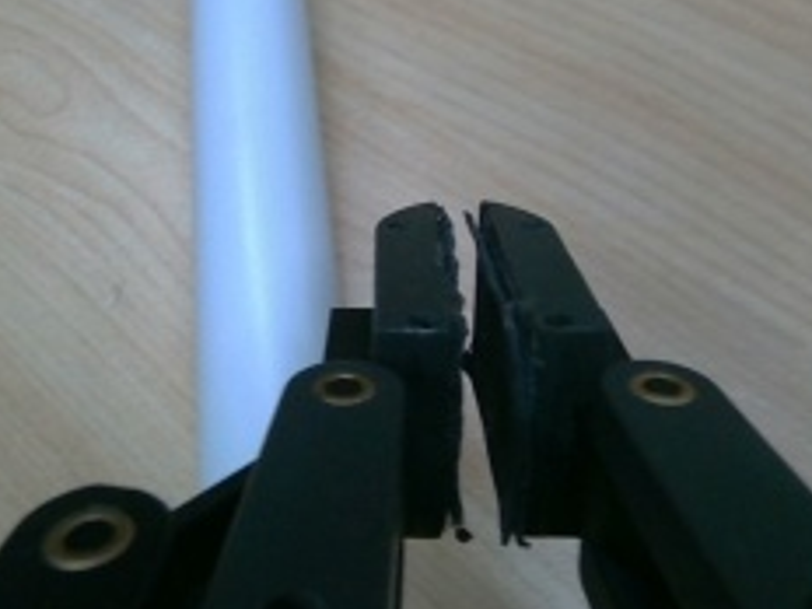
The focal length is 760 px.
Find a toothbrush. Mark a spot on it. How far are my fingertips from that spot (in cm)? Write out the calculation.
Where the fingertips would meet: pixel (454, 261), depth ≈ 11.2 cm
Toothbrush: pixel (257, 148), depth ≈ 14.8 cm
Ahead = object depth − fingertip depth = 14.8 − 11.2 = 3.6 cm
Right of the fingertips ≈ -3.5 cm
Down from the fingertips ≈ -2.0 cm
Total distance = √(ahead² + right² + down²) = √(3.6² + (-3.5)² + (-2.0)²) = 5.4 cm
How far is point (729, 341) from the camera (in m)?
0.140
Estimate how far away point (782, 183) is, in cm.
15.4
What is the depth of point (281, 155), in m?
0.148
